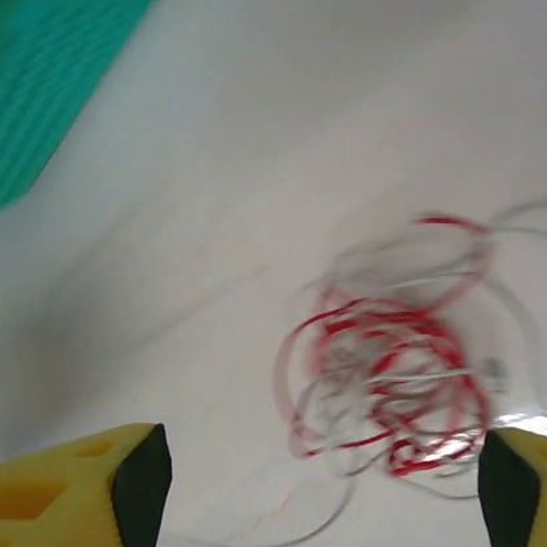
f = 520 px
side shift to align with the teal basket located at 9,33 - Left 4.3 inches
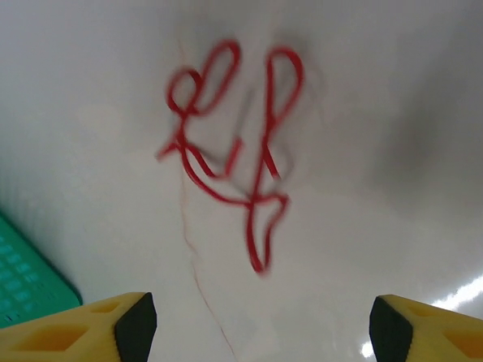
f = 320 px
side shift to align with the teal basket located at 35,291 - Left 6.5 inches
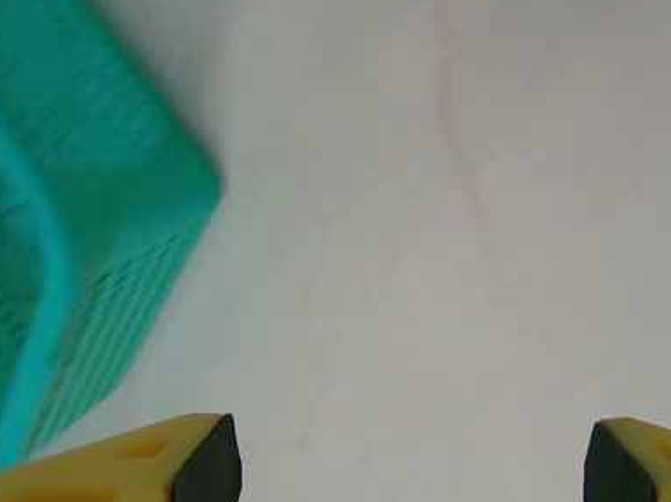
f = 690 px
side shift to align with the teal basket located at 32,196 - Left 5.0 inches
